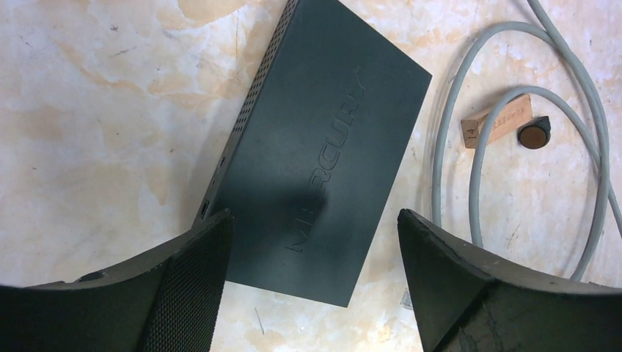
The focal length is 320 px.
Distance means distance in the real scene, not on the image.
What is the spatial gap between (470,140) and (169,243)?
0.788 feet

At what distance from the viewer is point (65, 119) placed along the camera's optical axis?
0.463 feet

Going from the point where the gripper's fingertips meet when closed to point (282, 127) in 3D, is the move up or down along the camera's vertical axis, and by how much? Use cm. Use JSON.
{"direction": "up", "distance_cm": 4.4}

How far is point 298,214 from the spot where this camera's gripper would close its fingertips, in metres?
0.025

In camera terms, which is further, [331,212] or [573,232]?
[573,232]

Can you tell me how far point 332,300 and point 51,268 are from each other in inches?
5.61

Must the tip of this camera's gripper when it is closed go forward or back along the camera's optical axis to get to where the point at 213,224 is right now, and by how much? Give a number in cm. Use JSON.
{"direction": "back", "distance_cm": 2.9}

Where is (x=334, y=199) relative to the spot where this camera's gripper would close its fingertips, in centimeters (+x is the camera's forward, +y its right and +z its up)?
(3.2, 1.0, 0.6)

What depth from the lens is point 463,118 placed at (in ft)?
0.855

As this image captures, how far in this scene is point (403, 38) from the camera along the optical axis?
0.224m

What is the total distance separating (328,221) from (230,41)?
112 mm

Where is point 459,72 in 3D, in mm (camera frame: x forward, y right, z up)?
(242, 110, 80)

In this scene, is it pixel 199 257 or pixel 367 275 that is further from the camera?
pixel 367 275

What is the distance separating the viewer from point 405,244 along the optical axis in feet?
0.448

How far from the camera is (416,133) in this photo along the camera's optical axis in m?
0.239

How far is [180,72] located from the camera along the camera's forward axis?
16.1 centimetres

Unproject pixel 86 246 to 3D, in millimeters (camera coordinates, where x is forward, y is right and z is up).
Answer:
(150, -110, -33)

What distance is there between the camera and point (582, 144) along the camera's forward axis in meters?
0.358

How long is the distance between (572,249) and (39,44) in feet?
1.653

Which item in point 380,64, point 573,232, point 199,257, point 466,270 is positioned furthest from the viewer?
point 573,232

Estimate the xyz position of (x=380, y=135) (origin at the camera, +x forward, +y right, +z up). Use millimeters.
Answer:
(192, 39, 25)

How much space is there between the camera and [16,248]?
0.453ft

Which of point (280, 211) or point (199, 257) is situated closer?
point (199, 257)

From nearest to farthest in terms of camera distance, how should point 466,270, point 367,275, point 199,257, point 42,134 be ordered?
point 466,270, point 199,257, point 42,134, point 367,275

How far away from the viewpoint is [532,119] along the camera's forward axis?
0.306 m

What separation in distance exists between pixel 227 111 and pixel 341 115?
0.063m

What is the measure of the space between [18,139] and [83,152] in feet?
0.076
